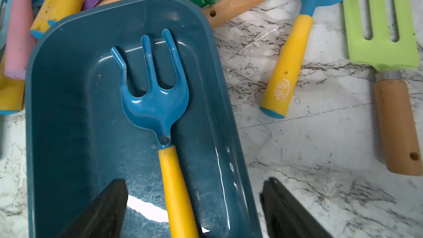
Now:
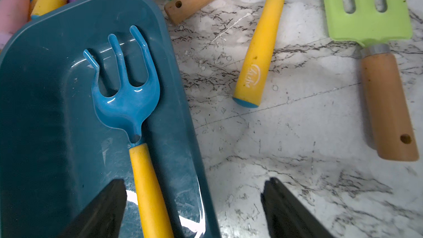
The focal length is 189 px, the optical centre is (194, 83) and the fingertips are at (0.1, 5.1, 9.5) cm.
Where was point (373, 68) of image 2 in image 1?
[388, 92]
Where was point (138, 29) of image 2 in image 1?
[170, 33]
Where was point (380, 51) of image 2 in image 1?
[394, 77]
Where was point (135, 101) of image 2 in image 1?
[164, 103]
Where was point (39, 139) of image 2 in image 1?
[66, 135]
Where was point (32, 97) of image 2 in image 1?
[60, 91]
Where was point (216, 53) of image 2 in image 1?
[243, 64]
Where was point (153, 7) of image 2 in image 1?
[199, 14]
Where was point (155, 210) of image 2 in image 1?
[184, 211]
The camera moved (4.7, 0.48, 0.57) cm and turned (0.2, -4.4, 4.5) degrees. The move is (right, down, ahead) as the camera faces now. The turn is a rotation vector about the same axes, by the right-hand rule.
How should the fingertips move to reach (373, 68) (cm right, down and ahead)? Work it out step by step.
Same point in image 1: (388, 92)
Lens distortion: small
With the camera's turn undone = (388, 92) rotated by (-0.2, 4.4, -4.5) degrees = (421, 76)
Disparity in x = 421 − 373 = 48 px
Pixels from centre = 421 − 194 = 227 px
Depth = (focal length × move right − pixels from centre × move ahead) ÷ disparity = (189 × 4.7 − 227 × 0.57) ÷ 48 = (888.3 − 129.39) ÷ 48 = 758.91 ÷ 48 = 15.8 cm
Right of the camera ≈ 15.1 cm
Down from the camera ≈ -1.1 cm
Offset = (right, down, depth) − fingertips = (15.1, -1.1, 15.8) − (0.1, 5.1, 9.5) = (15.0, -6.2, 6.3) cm
Would the fingertips close on that exact spot? no
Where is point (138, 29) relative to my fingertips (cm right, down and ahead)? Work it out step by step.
Same point in image 1: (170, 33)
Lens distortion: small
With the camera's turn undone = (170, 33) rotated by (-0.2, 4.4, -4.5) degrees = (181, 36)
Disparity in x = 181 − 138 = 43 px
Pixels from centre = 181 − 194 = -13 px
Depth = (focal length × move right − pixels from centre × move ahead) ÷ disparity = (189 × 4.7 − (-13) × 0.57) ÷ 43 = (888.3 − (-7.41)) ÷ 43 = 895.71 ÷ 43 = 20.8 cm
Right of the camera ≈ -6.1 cm
Down from the camera ≈ -5.5 cm
Offset = (right, down, depth) − fingertips = (-6.1, -5.5, 20.8) − (0.1, 5.1, 9.5) = (-6.2, -10.6, 11.3) cm
Would the fingertips close on that exact spot? no
